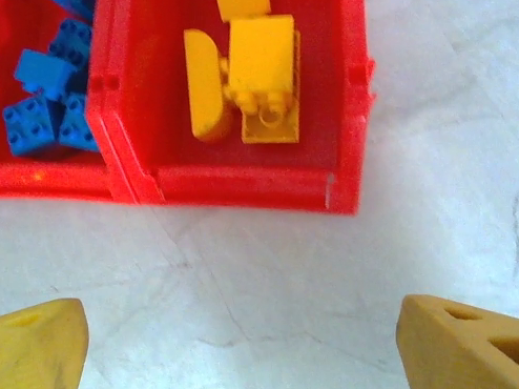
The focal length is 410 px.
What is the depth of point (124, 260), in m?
0.271
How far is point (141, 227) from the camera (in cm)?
27.1
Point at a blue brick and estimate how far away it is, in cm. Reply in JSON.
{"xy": [33, 120], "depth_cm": 25.2}
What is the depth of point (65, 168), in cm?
23.8
